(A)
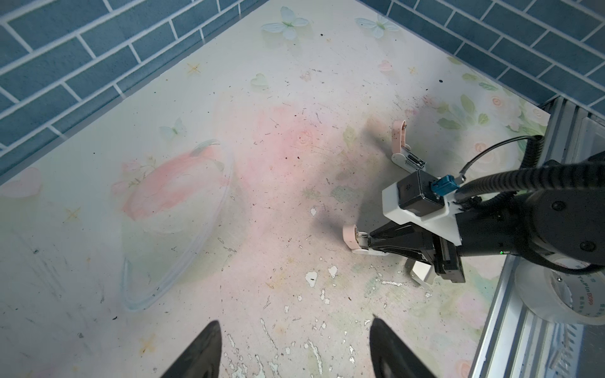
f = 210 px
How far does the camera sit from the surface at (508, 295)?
35cm.
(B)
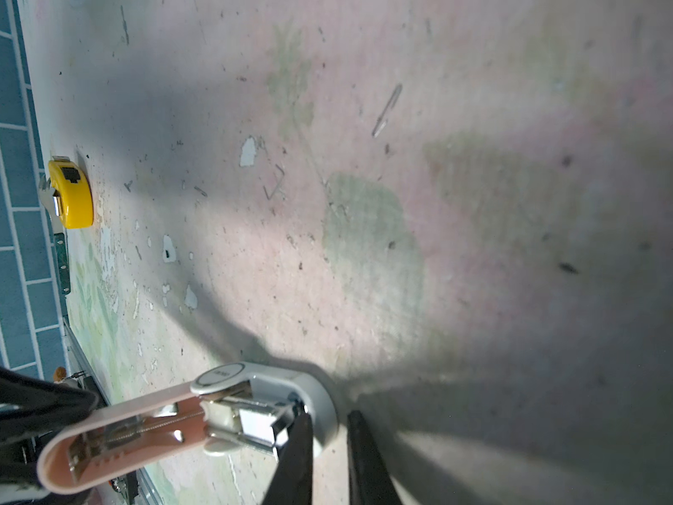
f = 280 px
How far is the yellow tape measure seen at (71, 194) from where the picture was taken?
27cm.
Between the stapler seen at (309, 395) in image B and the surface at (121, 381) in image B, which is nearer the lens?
The stapler seen at (309, 395) in image B.
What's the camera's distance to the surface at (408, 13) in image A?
57cm.
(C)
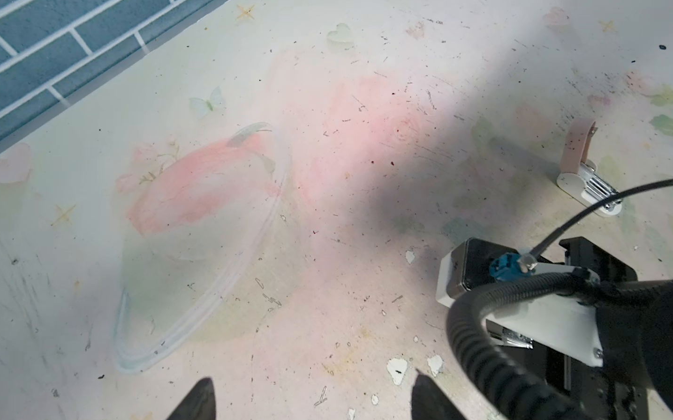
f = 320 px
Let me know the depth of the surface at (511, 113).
40cm.
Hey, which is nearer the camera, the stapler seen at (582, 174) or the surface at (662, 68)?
The stapler seen at (582, 174).
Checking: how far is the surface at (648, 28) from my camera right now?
46cm.
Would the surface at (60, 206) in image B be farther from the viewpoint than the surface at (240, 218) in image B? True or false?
True.
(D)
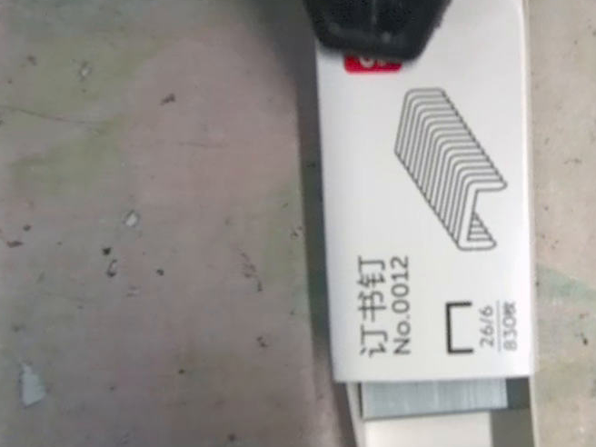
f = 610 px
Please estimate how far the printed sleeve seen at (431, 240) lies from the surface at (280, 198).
3cm.
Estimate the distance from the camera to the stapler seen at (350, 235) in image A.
32cm.
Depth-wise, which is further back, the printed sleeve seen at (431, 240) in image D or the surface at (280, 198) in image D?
The surface at (280, 198) in image D.
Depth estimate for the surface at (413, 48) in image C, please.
42cm.
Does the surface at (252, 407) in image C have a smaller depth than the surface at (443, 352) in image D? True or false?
False.
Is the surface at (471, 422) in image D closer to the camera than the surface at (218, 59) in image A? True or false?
True.
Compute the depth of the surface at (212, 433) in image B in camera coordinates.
11cm.
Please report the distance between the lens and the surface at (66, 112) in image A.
37cm.
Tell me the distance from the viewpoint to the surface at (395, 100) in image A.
47cm.
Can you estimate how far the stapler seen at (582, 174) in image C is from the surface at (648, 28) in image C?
29cm.
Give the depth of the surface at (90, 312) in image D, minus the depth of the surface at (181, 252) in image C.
-19cm.
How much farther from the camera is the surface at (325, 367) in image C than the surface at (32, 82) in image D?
16cm.
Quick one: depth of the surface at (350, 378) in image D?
9cm.
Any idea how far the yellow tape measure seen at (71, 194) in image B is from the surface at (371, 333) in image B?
33cm.
